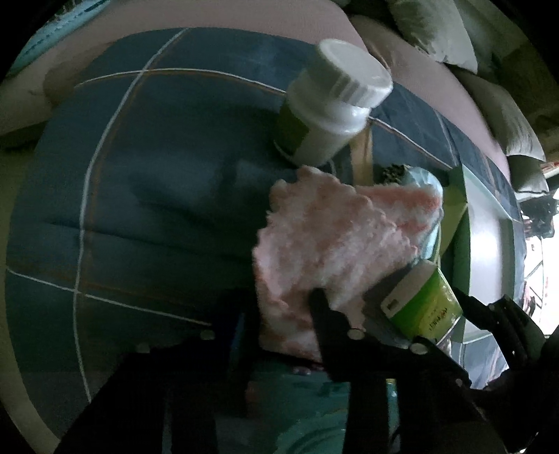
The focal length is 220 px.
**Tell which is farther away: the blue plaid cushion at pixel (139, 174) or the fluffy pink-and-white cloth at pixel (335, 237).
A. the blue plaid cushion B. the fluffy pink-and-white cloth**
A

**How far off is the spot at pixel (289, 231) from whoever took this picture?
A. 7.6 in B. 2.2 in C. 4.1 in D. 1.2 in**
C

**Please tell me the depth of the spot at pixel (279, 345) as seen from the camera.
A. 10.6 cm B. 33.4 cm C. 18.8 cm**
A

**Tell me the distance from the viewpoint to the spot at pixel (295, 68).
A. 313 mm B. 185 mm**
B

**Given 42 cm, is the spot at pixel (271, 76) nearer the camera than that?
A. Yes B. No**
A

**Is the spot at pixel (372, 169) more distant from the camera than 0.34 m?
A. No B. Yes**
A

